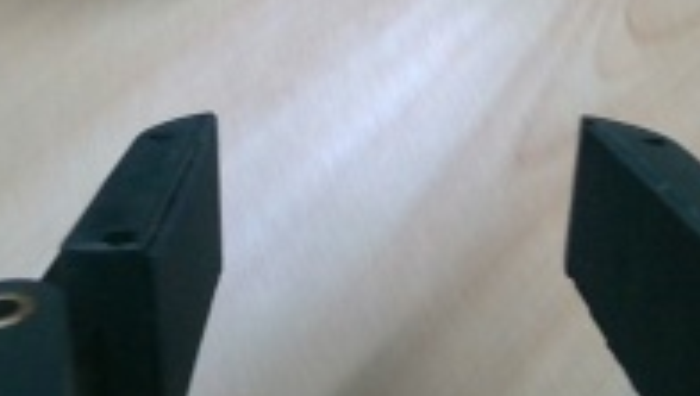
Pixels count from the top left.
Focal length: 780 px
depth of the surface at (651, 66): 176mm
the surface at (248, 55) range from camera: 175mm
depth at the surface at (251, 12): 181mm
